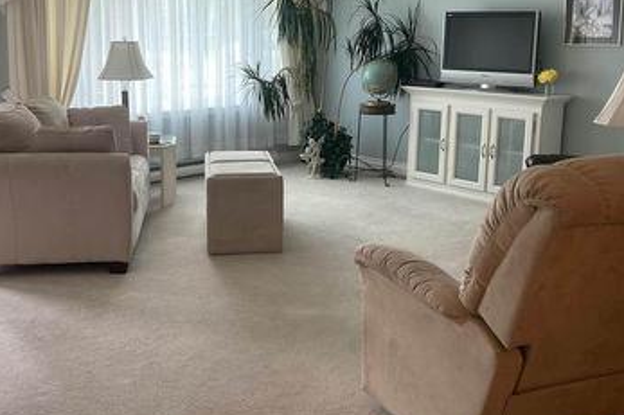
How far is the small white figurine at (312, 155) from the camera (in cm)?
649.6
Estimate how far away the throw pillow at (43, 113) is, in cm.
474.8
